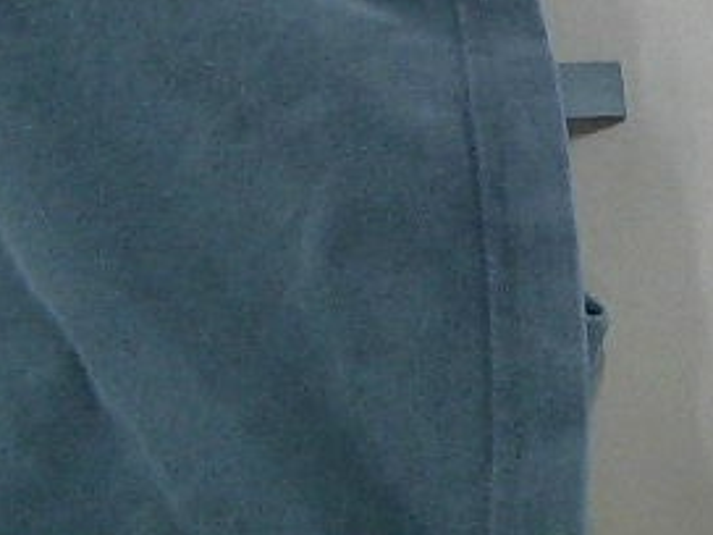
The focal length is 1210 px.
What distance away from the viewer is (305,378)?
0.960ft

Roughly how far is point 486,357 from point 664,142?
0.243 ft

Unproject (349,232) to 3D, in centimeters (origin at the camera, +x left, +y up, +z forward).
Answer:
(0.1, 0.9, 29.3)

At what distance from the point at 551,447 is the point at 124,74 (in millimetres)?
159

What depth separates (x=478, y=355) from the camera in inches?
10.92

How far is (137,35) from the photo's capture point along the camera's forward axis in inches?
13.23

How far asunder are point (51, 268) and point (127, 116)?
0.05 metres

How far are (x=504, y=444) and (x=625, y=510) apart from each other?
0.115 ft

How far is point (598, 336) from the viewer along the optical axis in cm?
28.2

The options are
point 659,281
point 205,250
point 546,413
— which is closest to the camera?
point 546,413

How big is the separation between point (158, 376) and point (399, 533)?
2.80 inches

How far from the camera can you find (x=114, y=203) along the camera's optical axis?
1.073ft

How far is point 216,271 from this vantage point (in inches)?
12.29

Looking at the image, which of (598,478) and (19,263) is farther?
(19,263)

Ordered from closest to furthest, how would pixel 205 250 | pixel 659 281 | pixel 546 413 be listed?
pixel 546 413 < pixel 659 281 < pixel 205 250

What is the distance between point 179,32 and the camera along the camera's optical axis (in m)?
0.33

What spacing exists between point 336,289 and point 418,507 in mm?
54

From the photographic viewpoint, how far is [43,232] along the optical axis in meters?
0.33

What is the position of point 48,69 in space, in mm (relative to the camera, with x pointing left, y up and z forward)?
(86, 56, 353)

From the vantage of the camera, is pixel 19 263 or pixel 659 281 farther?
pixel 19 263

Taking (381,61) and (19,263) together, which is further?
(19,263)

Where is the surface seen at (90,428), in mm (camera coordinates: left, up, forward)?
(64, -38, 313)

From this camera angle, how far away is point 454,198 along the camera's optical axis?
0.936 feet
